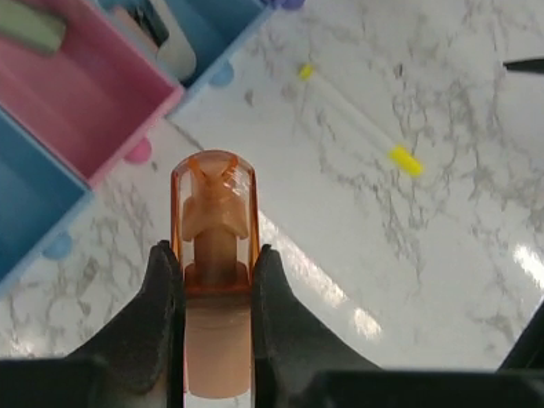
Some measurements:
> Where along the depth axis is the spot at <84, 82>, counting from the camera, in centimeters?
Looks like 34.6 centimeters.
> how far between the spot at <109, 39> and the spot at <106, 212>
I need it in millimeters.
About 114 millimeters.
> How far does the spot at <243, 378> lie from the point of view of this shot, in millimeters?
Somewhere near 142 millimeters.
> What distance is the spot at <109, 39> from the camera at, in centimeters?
It's about 30.5 centimeters away.
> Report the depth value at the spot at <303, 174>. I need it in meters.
Close to 0.403 meters.
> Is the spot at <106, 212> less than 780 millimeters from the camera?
Yes.
